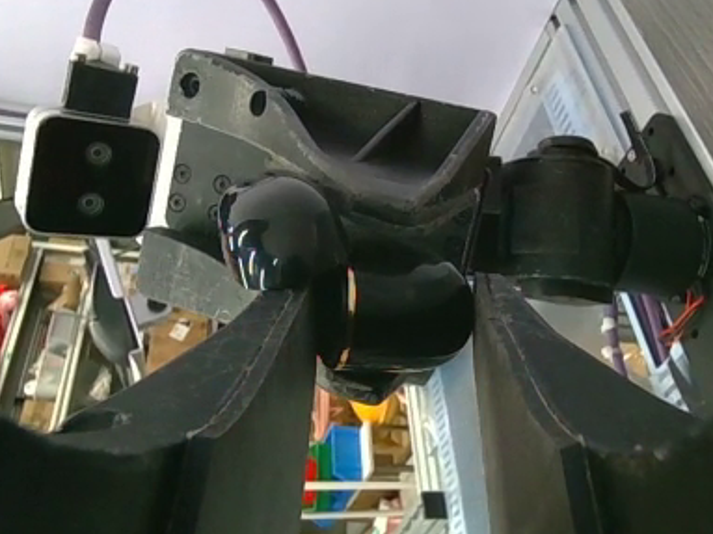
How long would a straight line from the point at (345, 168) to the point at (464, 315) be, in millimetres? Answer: 50
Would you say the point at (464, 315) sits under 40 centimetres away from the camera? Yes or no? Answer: Yes
